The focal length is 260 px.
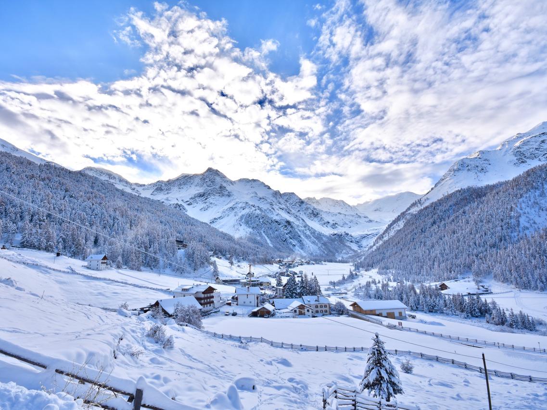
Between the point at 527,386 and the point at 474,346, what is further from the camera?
the point at 474,346

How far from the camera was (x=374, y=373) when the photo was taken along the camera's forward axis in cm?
1472

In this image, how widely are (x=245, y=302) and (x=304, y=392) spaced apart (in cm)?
5250

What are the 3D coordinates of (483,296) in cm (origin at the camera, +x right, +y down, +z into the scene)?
(5773, 2552, 7421)

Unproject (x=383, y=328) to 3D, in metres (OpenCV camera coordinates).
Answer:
(18.32, 20.98, 44.35)

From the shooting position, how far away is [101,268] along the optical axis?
63.8m

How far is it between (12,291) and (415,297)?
80.8 m

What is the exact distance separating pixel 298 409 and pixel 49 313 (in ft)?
43.7

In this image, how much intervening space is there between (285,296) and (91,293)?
4708 centimetres

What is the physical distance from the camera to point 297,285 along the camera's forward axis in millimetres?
72889

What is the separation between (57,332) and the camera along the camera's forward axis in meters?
10.3

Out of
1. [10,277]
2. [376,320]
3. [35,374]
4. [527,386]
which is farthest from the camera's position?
[376,320]

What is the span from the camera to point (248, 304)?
62937mm

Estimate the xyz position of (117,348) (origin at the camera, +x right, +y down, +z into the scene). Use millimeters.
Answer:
(-6983, 6453, 11159)

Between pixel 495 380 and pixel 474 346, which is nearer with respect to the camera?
pixel 495 380

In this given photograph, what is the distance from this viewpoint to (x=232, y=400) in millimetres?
9373

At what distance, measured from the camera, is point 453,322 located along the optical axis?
56.9 m

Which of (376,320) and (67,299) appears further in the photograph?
(376,320)

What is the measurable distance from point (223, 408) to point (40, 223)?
92131mm

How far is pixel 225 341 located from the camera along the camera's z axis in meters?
22.8

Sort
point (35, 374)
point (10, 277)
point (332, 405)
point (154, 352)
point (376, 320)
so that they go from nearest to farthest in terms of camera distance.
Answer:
1. point (35, 374)
2. point (332, 405)
3. point (154, 352)
4. point (10, 277)
5. point (376, 320)

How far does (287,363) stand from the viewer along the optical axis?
758 inches

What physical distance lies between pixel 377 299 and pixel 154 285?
63.2 metres
